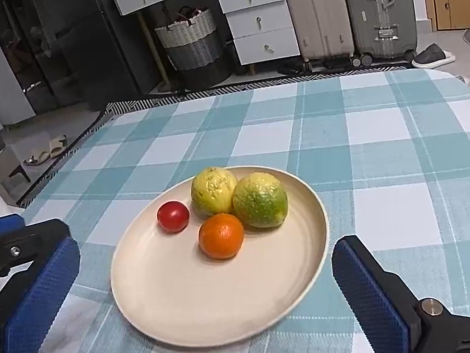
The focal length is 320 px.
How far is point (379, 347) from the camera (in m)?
0.070
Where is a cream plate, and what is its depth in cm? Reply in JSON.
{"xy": [191, 308], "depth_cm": 26.1}
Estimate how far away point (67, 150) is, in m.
2.039
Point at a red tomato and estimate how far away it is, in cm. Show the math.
Location: (173, 217)
Opposite edges: (156, 217), (189, 217)
Size in the image = 189 - 156 = 33 px
Actual size ≈ 3.6 cm
Depth = focal length × actual size / size in the image = 320 × 3.6 / 33 = 34.9 cm
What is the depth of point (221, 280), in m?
0.279
